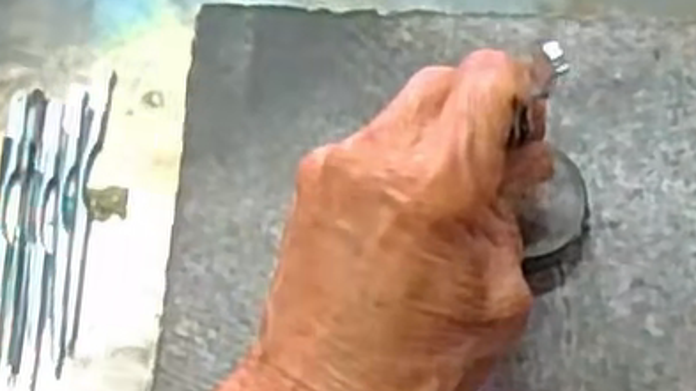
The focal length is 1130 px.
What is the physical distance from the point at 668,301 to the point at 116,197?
0.662ft

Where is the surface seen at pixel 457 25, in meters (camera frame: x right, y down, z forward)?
(0.038, -0.058, 0.384)

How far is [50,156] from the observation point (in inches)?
16.70

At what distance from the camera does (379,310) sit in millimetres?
265

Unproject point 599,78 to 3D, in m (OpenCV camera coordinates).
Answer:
(0.084, -0.039, 0.378)

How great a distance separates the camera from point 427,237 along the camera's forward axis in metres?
0.261

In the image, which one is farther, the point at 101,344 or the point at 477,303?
the point at 101,344

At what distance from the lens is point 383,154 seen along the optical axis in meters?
0.269

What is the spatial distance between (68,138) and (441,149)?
0.684ft

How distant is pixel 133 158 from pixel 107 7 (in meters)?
0.066

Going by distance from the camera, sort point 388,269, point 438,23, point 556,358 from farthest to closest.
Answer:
point 438,23 > point 556,358 > point 388,269

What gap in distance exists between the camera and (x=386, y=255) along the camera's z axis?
0.263 meters

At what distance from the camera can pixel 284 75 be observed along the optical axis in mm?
377

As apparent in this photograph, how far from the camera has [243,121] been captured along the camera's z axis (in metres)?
0.373

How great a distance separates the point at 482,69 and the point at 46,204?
201mm

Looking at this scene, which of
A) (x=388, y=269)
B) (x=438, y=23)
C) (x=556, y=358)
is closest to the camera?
(x=388, y=269)

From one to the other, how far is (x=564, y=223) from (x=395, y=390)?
3.80 inches

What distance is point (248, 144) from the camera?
369 mm

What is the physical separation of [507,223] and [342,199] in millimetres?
49

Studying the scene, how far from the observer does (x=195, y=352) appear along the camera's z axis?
34.5cm

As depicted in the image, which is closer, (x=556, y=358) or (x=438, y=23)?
(x=556, y=358)

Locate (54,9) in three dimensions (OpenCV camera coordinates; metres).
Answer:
(-0.118, -0.074, 0.448)

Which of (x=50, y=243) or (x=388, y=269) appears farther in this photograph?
(x=50, y=243)
